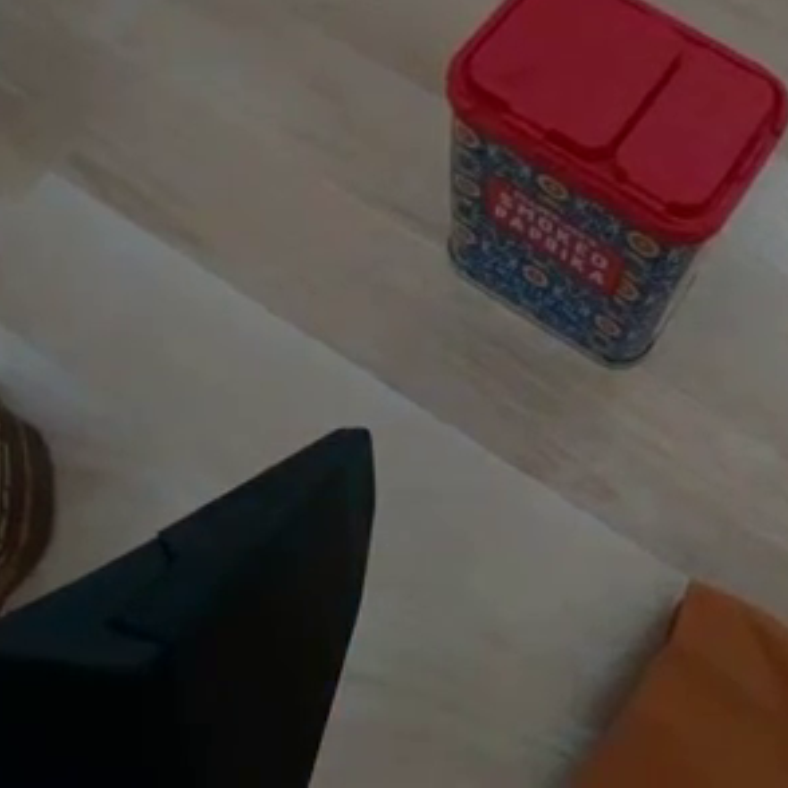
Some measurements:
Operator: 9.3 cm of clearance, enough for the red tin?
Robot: yep
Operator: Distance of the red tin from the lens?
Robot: 18.0 cm
